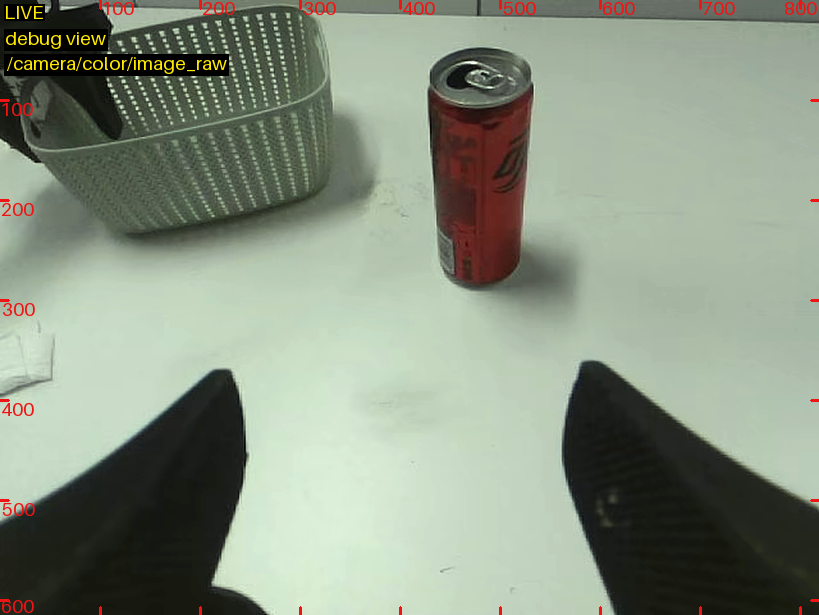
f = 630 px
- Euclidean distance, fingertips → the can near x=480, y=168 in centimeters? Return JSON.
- {"answer_cm": 22.2}
